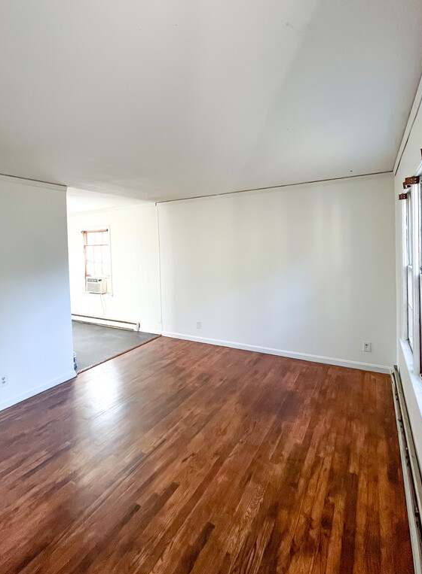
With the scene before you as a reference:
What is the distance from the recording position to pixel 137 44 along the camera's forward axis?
47.1 inches

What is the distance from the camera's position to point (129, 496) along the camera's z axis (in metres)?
1.90

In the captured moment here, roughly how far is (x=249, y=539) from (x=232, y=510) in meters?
0.20

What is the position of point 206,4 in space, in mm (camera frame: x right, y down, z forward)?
(-18, -986, 1018)

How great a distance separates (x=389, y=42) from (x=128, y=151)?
76.2 inches

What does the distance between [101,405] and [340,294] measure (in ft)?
10.4

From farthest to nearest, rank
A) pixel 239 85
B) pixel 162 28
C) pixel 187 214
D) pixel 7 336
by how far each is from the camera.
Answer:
pixel 187 214, pixel 7 336, pixel 239 85, pixel 162 28

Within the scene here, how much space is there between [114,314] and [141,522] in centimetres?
484

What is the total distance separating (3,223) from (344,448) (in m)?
3.85

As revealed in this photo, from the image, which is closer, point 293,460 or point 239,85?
point 239,85

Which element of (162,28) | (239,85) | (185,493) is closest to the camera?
(162,28)

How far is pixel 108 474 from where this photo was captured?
6.86 ft

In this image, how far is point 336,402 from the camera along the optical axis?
9.94 feet

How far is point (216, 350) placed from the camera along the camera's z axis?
472 cm

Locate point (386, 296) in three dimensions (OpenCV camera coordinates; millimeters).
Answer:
(2122, 107, 3604)

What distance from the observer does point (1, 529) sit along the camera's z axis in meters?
1.68

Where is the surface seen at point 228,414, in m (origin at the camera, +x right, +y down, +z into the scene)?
(0.17, 1.23, 2.84)

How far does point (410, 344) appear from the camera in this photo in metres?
2.59

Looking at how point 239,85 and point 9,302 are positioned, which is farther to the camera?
point 9,302

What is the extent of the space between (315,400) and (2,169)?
3.94 meters

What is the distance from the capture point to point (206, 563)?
1.48 metres

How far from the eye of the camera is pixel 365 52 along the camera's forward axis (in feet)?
4.33
